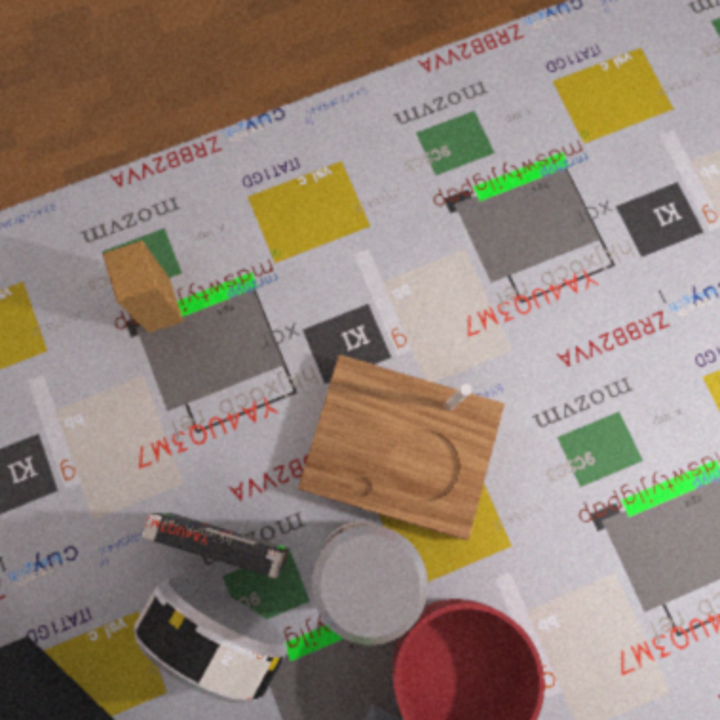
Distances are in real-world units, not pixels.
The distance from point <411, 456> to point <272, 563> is 114 millimeters.
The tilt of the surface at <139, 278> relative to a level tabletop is 1 deg.
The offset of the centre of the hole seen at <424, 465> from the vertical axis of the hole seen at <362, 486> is 43 millimeters.
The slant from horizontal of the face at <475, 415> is 0 deg.
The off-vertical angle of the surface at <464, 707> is 90 deg.
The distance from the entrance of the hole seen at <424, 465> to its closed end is 4 millimeters.
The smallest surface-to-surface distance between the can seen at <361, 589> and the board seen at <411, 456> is 7 millimeters.
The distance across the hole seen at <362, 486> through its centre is 13 millimeters.
